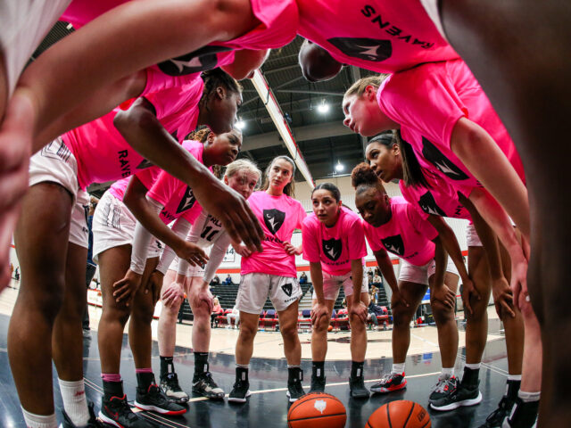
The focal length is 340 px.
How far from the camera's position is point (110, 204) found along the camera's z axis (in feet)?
8.28

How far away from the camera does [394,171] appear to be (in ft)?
8.99

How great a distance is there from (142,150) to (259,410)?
6.72 feet

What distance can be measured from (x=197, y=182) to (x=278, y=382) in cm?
289

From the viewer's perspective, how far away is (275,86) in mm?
11852

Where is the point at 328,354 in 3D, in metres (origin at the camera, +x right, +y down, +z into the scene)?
(0.65, 2.12, 5.19)

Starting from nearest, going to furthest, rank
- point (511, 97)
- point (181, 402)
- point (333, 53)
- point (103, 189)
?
point (511, 97) < point (333, 53) < point (181, 402) < point (103, 189)

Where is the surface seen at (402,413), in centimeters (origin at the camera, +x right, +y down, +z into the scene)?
(57, 98, 169)

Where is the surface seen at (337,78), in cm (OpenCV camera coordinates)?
(170, -444, 1123)

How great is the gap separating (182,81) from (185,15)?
58 cm

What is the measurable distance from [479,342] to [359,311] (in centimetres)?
98

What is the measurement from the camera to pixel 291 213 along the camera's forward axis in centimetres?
351

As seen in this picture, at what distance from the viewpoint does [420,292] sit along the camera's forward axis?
3.11 m

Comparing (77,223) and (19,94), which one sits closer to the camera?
(19,94)

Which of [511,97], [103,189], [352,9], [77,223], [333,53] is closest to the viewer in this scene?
[511,97]

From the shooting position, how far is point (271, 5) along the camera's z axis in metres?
0.88

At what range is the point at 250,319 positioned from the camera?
296 centimetres

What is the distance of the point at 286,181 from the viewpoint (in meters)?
3.61

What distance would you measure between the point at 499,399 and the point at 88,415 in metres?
2.61

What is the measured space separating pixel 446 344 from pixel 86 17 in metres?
2.96

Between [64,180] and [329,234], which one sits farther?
[329,234]

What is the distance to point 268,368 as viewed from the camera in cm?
399

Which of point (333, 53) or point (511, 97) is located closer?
point (511, 97)
